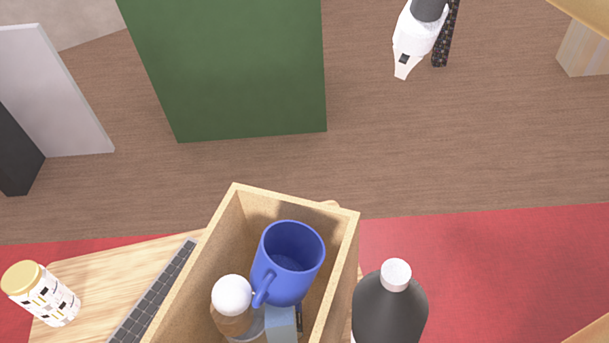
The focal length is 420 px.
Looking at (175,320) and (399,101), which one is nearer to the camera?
(175,320)

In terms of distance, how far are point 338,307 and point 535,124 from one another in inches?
83.71

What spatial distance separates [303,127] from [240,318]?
1.811 meters

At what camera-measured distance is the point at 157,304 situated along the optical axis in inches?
29.00

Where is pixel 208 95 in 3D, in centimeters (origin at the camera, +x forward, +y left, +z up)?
(213.3, 49.3, 38.8)

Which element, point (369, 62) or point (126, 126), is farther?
point (369, 62)

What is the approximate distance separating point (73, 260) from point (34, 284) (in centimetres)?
18.1

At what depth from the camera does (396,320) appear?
1.457 ft

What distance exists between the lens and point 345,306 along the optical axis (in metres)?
0.653

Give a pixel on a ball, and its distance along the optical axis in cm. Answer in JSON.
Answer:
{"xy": [232, 295], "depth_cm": 54.0}

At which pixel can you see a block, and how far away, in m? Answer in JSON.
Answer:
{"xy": [281, 324], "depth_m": 0.543}

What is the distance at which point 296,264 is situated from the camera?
2.037 feet

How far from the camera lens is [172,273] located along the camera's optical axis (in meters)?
0.772

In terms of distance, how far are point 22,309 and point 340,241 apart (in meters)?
0.609

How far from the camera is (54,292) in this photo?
68.8 centimetres

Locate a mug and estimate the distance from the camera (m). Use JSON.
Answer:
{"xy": [290, 254], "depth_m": 0.622}

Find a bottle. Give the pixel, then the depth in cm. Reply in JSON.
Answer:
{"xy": [389, 306], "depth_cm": 43.9}

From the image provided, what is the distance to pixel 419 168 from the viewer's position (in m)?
2.132

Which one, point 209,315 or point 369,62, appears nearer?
point 209,315

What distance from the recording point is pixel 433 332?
686 millimetres

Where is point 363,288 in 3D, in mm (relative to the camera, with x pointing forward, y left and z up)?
(473, -67, -133)
